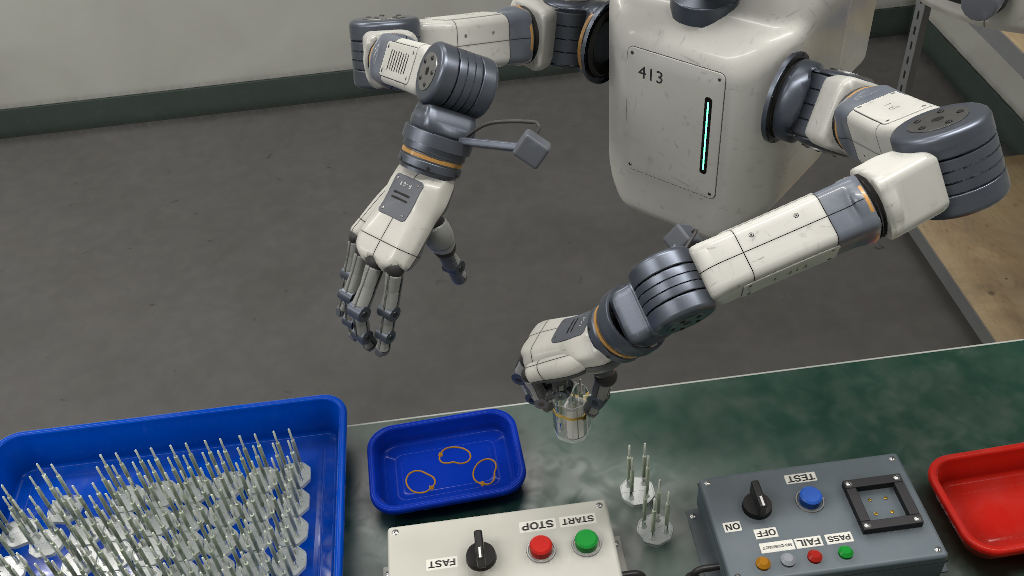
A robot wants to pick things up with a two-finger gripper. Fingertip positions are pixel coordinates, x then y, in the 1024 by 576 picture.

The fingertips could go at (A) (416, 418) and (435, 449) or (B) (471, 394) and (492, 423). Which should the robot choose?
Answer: A

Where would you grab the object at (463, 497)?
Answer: [[442, 411], [445, 450]]

